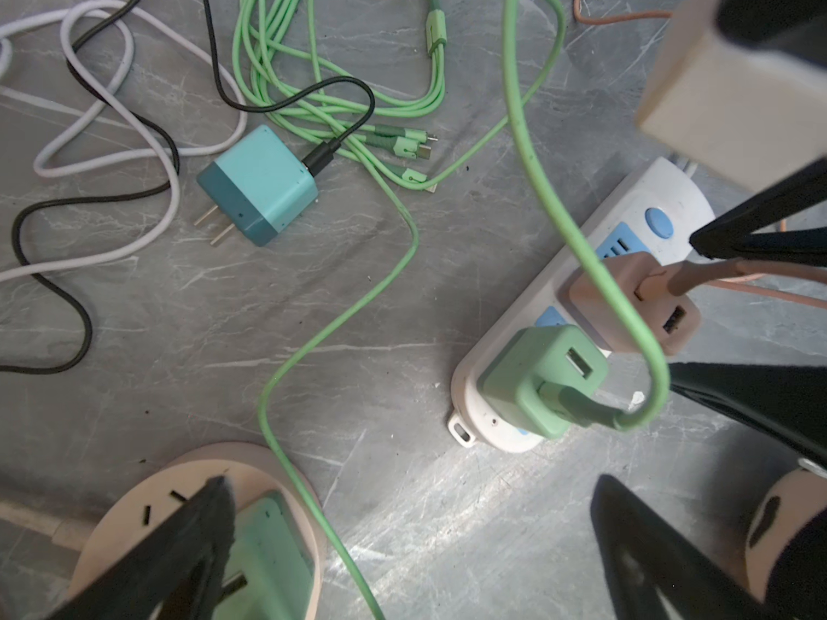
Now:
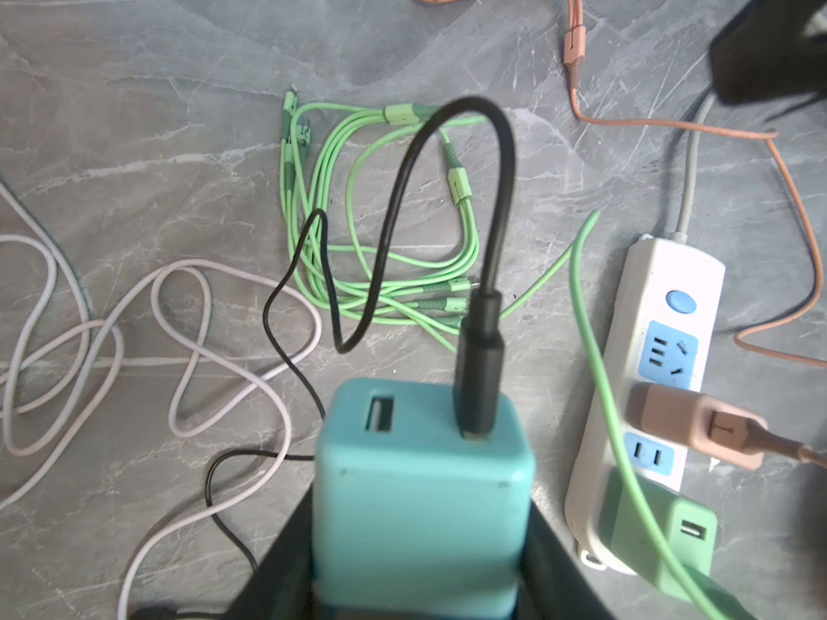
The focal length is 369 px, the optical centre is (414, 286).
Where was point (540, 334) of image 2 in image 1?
[485, 214]
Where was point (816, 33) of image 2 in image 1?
moved
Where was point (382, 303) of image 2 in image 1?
[323, 119]
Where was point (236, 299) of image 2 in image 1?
[161, 71]
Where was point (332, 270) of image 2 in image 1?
[278, 74]
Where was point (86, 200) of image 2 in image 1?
out of view
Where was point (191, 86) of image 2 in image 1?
out of view
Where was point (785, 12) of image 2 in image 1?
moved
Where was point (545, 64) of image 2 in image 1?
out of view
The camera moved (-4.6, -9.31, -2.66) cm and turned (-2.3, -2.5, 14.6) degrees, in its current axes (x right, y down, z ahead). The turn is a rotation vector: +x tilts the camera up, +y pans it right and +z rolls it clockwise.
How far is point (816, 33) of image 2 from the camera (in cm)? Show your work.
In image 1: it moved, so can't triangulate
Depth ≈ 7.3 cm
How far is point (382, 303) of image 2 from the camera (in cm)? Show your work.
In image 1: (323, 119)
Lens distortion: small, but non-square pixels can throw off triangulation
Depth ≈ 24.4 cm
